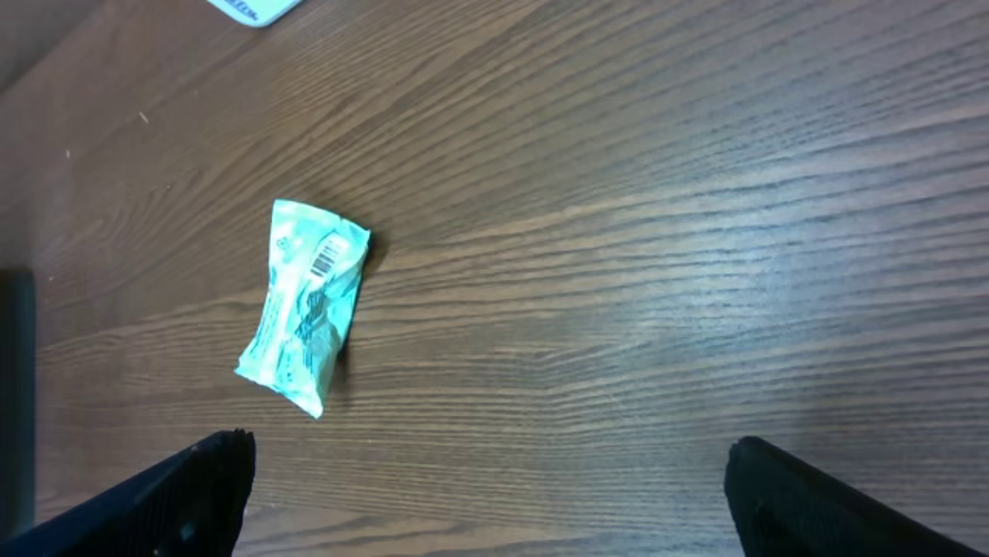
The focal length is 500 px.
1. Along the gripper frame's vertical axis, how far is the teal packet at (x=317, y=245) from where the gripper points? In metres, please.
down: 0.043 m
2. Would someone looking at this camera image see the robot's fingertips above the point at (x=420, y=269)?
no
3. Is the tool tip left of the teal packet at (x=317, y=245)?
no
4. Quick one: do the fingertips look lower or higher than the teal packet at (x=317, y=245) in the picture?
lower
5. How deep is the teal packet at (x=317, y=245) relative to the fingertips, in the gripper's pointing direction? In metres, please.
0.224 m
